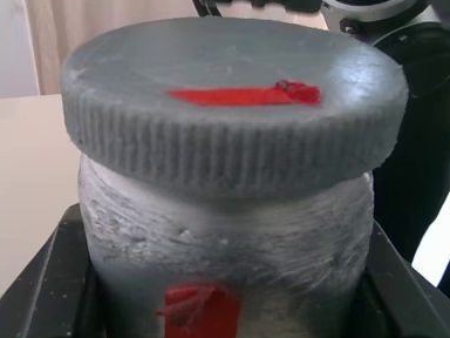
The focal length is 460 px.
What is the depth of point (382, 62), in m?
0.065
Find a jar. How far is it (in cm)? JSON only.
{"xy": [225, 293], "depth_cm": 5.8}
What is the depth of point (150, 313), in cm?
6.4
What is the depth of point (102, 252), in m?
0.065
